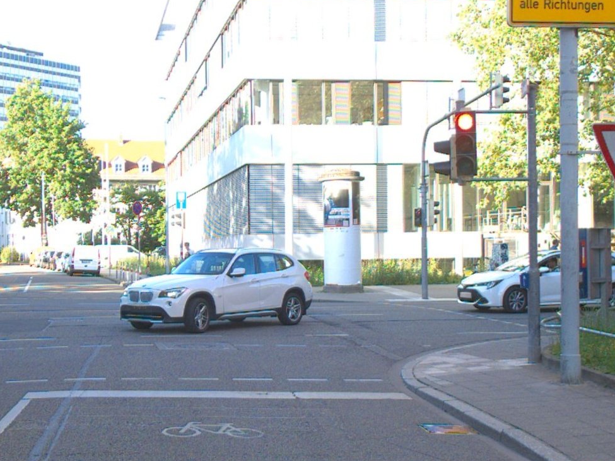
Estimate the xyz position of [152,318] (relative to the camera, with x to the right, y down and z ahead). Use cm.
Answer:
(-294, 159, 1912)

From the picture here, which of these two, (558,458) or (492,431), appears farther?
(492,431)

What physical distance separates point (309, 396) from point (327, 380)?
4.55ft

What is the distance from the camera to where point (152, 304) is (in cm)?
1898

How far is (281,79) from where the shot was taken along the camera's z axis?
47.4 meters

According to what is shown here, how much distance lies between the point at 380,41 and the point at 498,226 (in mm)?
10168

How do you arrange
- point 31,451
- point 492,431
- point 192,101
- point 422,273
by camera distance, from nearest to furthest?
point 31,451
point 492,431
point 422,273
point 192,101

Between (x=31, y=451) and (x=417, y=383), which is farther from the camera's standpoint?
(x=417, y=383)

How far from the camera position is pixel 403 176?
2262 inches

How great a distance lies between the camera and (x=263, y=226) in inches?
1859

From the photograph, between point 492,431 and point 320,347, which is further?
point 320,347

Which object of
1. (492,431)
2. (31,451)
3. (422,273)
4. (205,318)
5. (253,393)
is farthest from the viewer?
(422,273)

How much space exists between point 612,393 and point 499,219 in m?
38.0

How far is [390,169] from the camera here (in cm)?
4860

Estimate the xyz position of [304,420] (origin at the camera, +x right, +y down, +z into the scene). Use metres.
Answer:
(-0.03, 1.71, 9.60)

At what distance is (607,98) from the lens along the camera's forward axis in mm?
42932

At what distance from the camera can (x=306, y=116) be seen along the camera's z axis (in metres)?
52.4

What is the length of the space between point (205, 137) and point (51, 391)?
176 feet

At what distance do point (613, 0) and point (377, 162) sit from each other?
36710mm

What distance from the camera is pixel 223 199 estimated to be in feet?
183

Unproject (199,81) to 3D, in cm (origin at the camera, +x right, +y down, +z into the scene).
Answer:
(-708, -928, 6640)

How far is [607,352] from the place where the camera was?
482 inches

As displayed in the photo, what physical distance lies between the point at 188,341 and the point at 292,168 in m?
26.7
